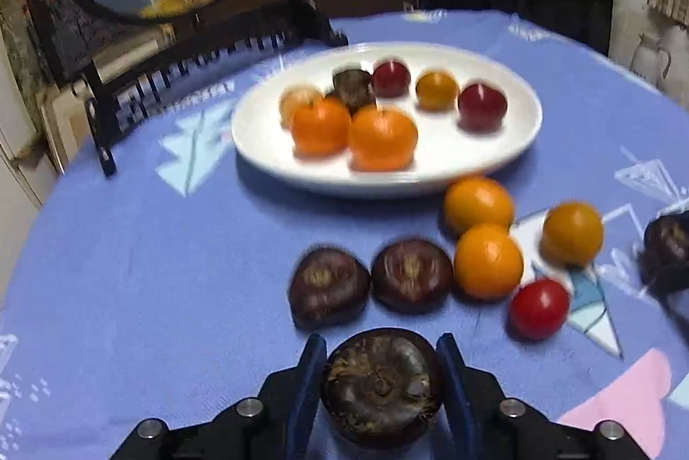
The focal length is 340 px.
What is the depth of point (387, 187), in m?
0.181
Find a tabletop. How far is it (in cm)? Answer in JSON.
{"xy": [107, 239], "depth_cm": 21.9}
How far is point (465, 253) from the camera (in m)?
0.155
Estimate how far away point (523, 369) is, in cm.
14.2
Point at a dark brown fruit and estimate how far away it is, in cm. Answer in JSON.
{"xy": [382, 389], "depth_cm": 9.8}
